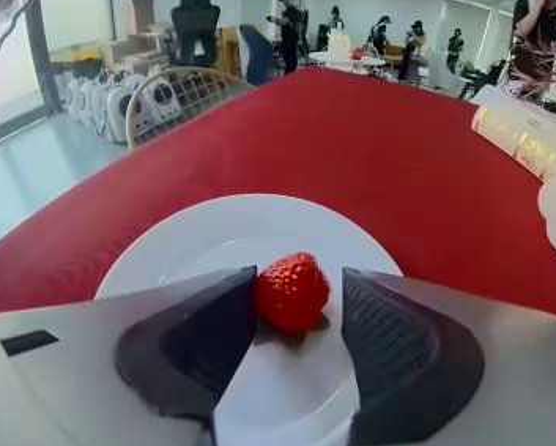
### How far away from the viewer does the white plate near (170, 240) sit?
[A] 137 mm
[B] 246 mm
[A] 137 mm

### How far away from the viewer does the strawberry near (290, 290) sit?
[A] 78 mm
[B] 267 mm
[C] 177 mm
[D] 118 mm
[D] 118 mm

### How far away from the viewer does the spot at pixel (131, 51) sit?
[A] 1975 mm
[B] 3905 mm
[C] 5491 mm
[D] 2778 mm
[A] 1975 mm

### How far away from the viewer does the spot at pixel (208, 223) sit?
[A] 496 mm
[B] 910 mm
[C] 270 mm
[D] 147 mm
[D] 147 mm

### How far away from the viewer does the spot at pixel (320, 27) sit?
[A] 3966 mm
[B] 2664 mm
[A] 3966 mm

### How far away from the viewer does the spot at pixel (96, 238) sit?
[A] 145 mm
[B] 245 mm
[A] 145 mm

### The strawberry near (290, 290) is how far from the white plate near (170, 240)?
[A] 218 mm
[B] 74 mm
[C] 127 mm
[B] 74 mm

